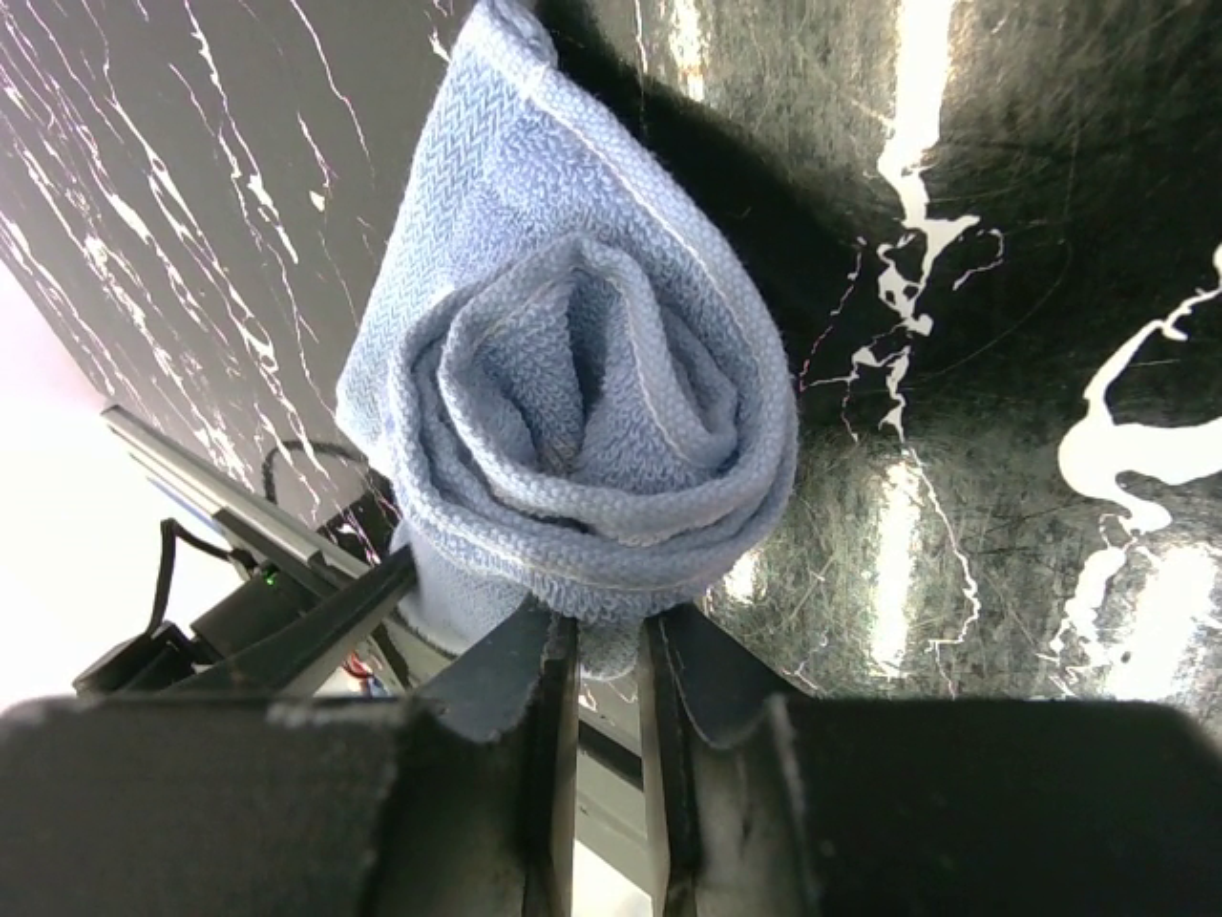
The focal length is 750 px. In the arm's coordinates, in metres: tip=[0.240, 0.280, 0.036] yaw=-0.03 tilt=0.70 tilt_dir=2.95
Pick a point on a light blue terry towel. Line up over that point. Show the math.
Light blue terry towel: pixel (566, 390)
Going straight down, the gripper lands at: (691, 487)
Gap right in the image ≈ 0.000 m
Gap up in the image ≈ 0.048 m
Image right, in the arm's axes = (cos(yaw), sin(yaw)) = (cos(-0.03), sin(-0.03)) = (1.000, -0.030)
Image up, in the arm's axes = (-sin(yaw), cos(yaw)) = (0.030, 1.000)
Move = gap right × image right + gap up × image up = 0.000 × (1.000, -0.030) + 0.048 × (0.030, 1.000) = (0.001, 0.048) m
Goal = tip + move = (0.240, 0.280) + (0.001, 0.048) = (0.241, 0.328) m
Distance to move = √(0.001² + 0.048²) = 0.048 m
Lined up already (within 0.02 m)? 0.048 ≥ 0.02, so no
